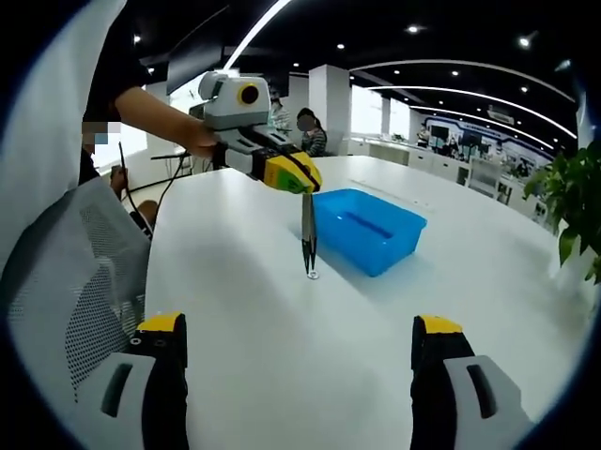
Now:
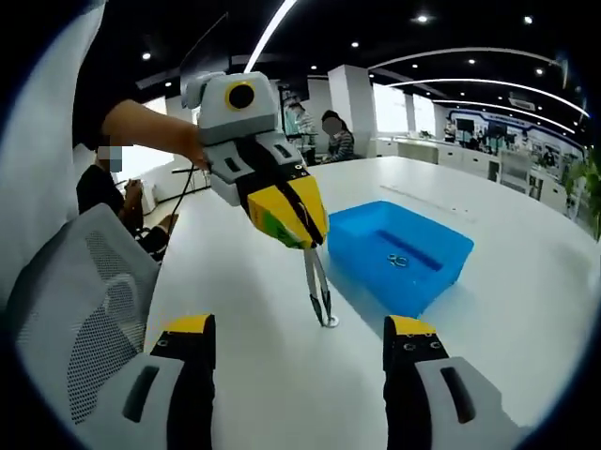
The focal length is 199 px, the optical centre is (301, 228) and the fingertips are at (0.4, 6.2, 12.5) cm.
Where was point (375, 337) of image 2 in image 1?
[351, 289]
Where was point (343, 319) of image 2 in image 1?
[322, 273]
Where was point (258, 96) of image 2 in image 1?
[261, 96]
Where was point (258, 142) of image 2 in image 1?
[256, 131]
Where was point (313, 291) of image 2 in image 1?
[305, 235]
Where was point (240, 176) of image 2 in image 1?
[254, 150]
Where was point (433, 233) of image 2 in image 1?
[391, 214]
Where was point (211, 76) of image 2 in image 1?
[225, 75]
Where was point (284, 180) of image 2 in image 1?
[287, 153]
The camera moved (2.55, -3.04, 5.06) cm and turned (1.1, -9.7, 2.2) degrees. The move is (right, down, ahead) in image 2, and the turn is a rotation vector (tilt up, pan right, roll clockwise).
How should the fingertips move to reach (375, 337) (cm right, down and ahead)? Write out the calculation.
Match in image 1: (351, 289)
Lens distortion: too large to triangulate
Depth ≈ 15.0 cm
Right of the camera ≈ 6.6 cm
Down from the camera ≈ 9.7 cm
Offset = (right, down, depth) − fingertips = (6.6, 9.7, 15.0) − (0.4, 6.2, 12.5) = (6.2, 3.5, 2.5) cm
Would closing now pinch that exact spot? no
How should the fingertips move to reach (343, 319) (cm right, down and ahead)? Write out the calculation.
Match in image 1: (322, 273)
Lens distortion: too large to triangulate
Depth ≈ 17.5 cm
Right of the camera ≈ 4.1 cm
Down from the camera ≈ 8.8 cm
Offset = (right, down, depth) − fingertips = (4.1, 8.8, 17.5) − (0.4, 6.2, 12.5) = (3.7, 2.6, 5.0) cm
Would closing now pinch that exact spot? no
